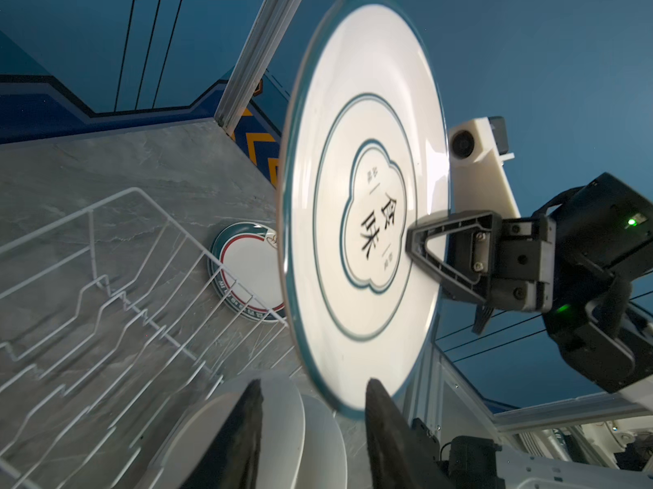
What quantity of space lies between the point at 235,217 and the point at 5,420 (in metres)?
0.37

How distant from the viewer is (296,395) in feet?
0.87

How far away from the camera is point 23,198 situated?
319 mm

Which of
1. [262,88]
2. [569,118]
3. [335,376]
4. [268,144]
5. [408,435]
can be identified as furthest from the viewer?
[268,144]

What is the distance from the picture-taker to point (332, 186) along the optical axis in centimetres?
11.0

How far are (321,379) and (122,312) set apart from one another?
0.34 metres

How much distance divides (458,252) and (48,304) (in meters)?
0.41

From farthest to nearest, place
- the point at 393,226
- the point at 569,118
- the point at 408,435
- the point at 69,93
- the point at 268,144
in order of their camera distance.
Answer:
the point at 268,144
the point at 569,118
the point at 69,93
the point at 393,226
the point at 408,435

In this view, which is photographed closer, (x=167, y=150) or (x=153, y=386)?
(x=153, y=386)

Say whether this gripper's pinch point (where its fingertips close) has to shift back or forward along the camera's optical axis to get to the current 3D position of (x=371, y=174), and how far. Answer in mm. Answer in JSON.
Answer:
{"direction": "forward", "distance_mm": 43}

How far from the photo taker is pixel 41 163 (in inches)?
13.81

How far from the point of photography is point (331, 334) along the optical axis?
0.11 meters

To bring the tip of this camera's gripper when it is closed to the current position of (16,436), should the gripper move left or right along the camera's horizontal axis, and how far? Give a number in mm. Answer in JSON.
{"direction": "left", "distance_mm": 265}

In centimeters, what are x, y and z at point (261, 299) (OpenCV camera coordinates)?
(-10.8, 8.4, 44.8)

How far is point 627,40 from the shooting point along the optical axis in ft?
1.31

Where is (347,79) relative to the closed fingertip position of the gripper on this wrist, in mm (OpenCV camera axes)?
(13, -110, 12)

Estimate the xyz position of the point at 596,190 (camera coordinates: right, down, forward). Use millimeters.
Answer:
(220, -42, 234)

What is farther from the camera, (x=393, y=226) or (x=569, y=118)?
(x=569, y=118)

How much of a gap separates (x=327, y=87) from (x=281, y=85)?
60.4cm

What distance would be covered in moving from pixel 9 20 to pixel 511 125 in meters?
0.69

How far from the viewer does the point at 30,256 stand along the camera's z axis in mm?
297

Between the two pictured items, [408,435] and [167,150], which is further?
[167,150]

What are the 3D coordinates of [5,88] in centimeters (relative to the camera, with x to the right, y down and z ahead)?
(-38.8, -17.7, 31.0)

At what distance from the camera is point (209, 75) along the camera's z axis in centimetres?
56.1

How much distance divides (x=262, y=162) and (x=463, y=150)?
0.57 m

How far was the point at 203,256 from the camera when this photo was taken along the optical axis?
1.427ft

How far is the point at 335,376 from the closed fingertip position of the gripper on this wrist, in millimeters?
14
